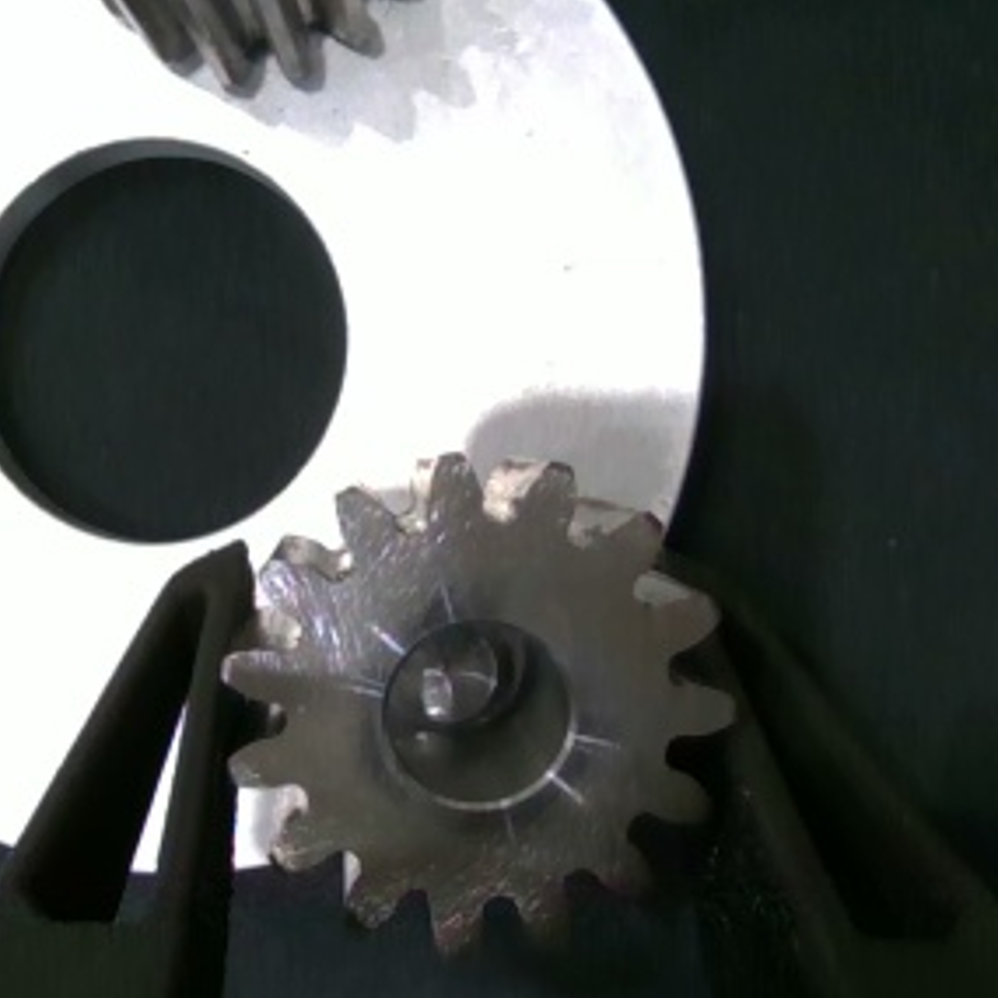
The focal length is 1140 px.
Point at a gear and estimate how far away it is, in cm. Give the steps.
Location: (470, 646)
Edges: (429, 463), (519, 913)
Apparent size = √((519 - 429)² + (913 - 463)²) = 459 px
Real size ≈ 3.8 cm
Distance from the camera = focal length × real size / apparent size = 1140 × 3.8 / 459 = 9.4 cm
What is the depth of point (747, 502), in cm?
14.5
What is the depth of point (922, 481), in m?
0.143
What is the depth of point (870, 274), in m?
0.141
